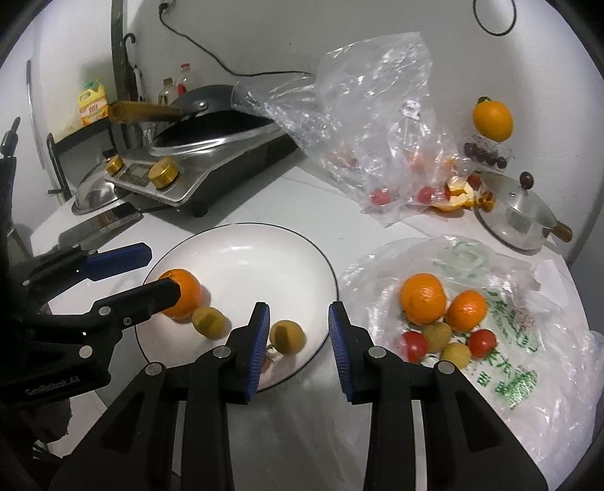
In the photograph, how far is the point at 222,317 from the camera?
166mm

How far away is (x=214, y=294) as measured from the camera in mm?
206

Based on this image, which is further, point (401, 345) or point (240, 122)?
point (240, 122)

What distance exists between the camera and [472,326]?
0.480ft

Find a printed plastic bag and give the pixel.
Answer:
[510,340]

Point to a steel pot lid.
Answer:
(508, 189)

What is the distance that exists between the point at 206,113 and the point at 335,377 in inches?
18.76

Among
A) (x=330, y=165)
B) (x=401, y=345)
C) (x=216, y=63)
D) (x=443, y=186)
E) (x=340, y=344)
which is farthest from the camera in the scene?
(x=216, y=63)

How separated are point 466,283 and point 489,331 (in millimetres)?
51

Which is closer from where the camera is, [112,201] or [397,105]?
[397,105]

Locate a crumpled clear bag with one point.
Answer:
(370, 121)

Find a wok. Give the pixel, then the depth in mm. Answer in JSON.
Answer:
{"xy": [217, 128], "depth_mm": 344}

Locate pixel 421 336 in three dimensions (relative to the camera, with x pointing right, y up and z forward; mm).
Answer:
(93, -68, 149)

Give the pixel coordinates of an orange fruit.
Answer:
(493,119)

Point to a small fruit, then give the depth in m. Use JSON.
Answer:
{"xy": [287, 336], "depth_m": 0.151}

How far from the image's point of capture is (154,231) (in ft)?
0.974

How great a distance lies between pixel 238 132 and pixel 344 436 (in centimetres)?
39.4

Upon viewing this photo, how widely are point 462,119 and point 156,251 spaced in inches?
26.59

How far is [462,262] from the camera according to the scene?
6.92 inches

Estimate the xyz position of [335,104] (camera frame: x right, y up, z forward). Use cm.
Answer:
(4.9, 18.7, 26.3)

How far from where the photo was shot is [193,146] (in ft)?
1.014

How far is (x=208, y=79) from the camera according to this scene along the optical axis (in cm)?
57.9

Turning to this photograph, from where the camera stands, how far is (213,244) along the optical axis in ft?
0.774
